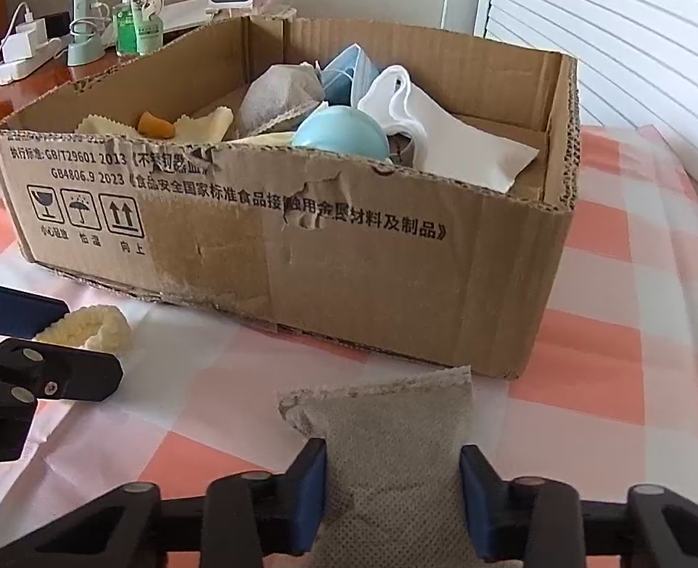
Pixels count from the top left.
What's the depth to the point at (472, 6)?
roughly 90.1 cm
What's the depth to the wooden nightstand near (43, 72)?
roughly 71.4 cm
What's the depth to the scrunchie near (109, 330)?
roughly 19.4 cm
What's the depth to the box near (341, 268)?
roughly 18.2 cm
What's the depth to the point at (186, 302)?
roughly 22.2 cm
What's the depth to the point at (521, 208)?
roughly 14.7 cm
